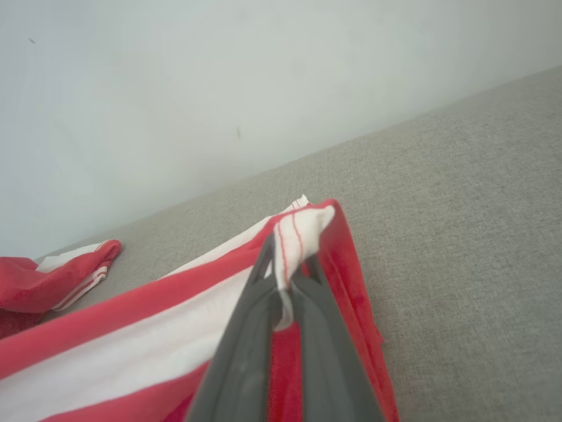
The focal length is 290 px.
Prompt: how about pixel (206, 97), is it farther than 330 millimeters from the camera
Response: Yes.

Prompt: closer one? pixel (492, 152) / pixel (457, 251)
Response: Pixel (457, 251).

Prompt: Next: pixel (167, 235) or pixel (316, 147), which is closer to the camera?
Response: Pixel (167, 235).

Prompt: Along the viewing direction, how far away is pixel (71, 139) in millimeters?
Response: 536 millimeters.

Prompt: Pixel (71, 139) is how far from pixel (170, 122) in millimeters?
Response: 193 millimeters.

Prompt: How far does the camera sit from pixel (170, 122) in millimeters?
Response: 500 millimeters.

